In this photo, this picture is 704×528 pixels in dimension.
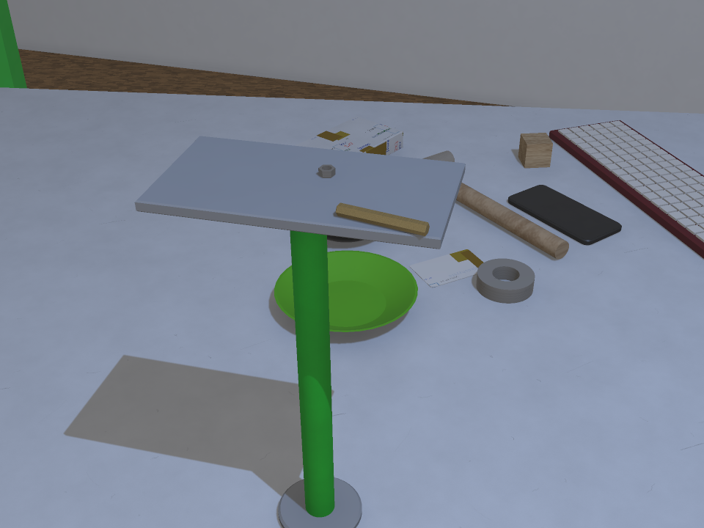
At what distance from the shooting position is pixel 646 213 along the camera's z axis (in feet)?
3.746

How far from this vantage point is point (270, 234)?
3.626ft

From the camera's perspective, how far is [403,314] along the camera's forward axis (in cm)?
91.3

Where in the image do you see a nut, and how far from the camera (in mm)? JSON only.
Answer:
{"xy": [326, 171], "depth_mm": 545}

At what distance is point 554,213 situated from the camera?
1.128m

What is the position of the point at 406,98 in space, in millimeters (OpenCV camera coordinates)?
(232, -703, 3579)

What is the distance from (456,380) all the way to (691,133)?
748mm

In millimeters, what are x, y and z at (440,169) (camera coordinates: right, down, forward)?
(58, -62, 557)

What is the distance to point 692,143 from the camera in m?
1.330

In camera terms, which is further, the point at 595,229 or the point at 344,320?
the point at 595,229

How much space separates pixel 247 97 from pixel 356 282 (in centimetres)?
62.9

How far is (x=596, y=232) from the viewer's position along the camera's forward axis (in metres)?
1.087

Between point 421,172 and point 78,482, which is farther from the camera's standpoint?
point 78,482

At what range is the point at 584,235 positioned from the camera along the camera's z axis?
3.541 feet

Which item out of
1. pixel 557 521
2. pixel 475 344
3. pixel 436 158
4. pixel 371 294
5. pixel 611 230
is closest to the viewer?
pixel 557 521

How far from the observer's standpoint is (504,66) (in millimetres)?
3422

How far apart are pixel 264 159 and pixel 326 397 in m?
0.187

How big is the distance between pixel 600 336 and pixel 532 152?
0.413 meters
